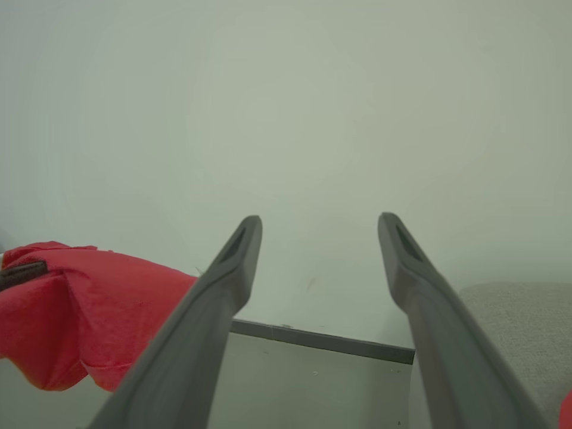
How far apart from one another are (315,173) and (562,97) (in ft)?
1.042

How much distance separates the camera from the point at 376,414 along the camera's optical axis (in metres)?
0.521

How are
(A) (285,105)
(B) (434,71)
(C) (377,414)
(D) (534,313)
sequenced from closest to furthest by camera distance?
(D) (534,313)
(B) (434,71)
(A) (285,105)
(C) (377,414)

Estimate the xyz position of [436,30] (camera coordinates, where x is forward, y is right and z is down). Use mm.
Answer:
(319, 173, -212)

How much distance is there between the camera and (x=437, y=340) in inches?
2.44

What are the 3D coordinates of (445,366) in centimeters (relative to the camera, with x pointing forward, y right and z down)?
(5.7, 3.2, 3.1)

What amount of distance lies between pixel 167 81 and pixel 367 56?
0.302 metres

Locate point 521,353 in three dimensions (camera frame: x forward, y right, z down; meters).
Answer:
(0.247, 0.214, 0.126)

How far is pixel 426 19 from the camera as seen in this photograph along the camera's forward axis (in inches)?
12.49

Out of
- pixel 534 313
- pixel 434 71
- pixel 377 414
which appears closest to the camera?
pixel 534 313

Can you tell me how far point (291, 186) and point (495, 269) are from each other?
0.344 m

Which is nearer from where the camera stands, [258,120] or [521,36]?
[521,36]

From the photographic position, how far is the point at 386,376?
583 millimetres

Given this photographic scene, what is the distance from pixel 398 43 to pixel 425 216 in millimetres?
240

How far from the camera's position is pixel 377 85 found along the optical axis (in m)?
0.368

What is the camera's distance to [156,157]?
0.539 metres

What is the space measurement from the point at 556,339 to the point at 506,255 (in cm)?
19.8

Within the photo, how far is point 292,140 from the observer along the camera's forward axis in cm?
44.1

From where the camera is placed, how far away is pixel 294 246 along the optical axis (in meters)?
0.537

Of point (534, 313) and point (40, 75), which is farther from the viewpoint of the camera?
point (40, 75)

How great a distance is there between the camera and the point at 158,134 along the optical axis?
51.4 centimetres

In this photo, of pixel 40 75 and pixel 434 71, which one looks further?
pixel 40 75

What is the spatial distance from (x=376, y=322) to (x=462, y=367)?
557 mm
